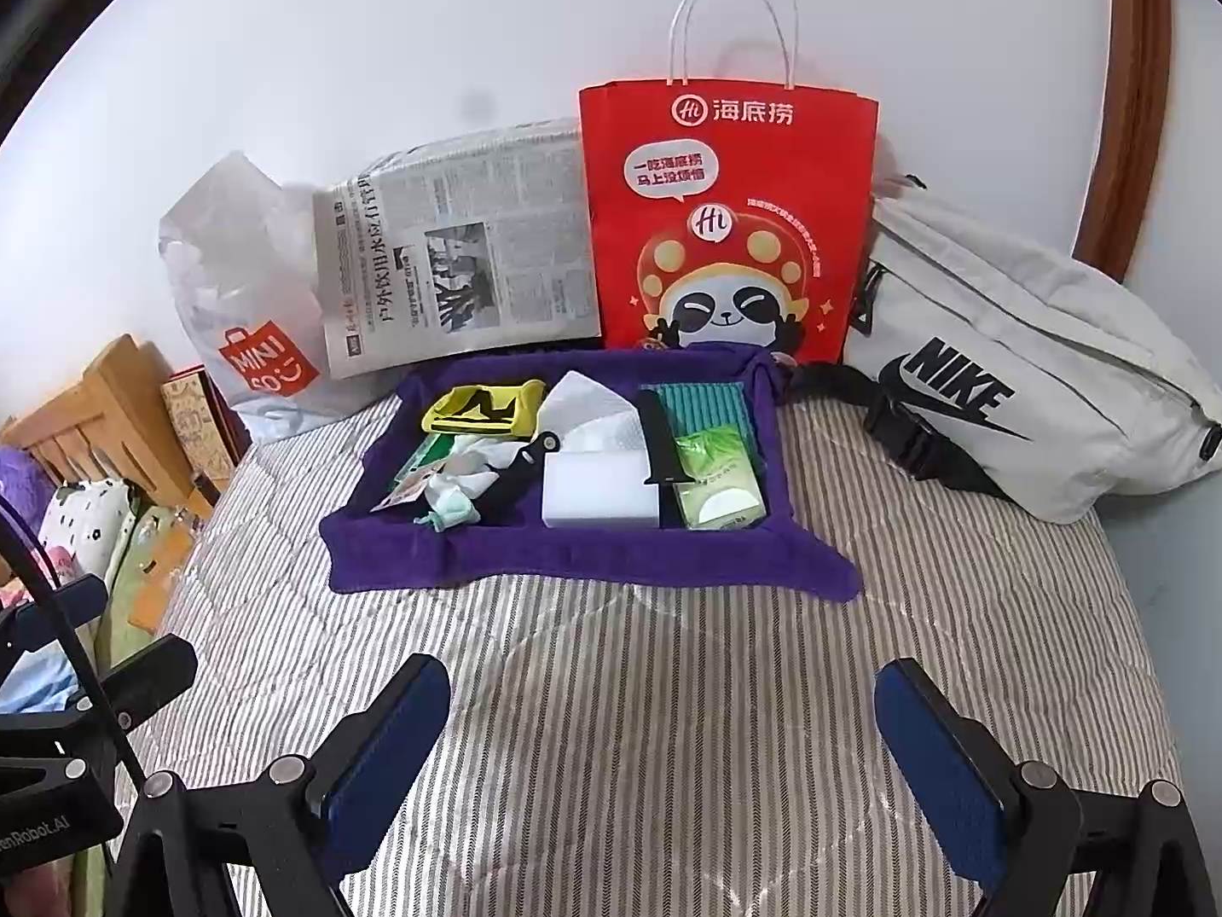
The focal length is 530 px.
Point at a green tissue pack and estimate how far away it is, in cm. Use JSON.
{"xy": [726, 496], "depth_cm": 35.8}
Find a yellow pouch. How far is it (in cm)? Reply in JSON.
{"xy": [489, 410], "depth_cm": 42.2}
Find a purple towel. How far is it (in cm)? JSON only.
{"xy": [375, 549], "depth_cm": 34.9}
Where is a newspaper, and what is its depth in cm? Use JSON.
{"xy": [455, 245], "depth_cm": 40.4}
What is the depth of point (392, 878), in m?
0.225
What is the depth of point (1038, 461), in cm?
33.7
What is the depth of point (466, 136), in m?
0.379
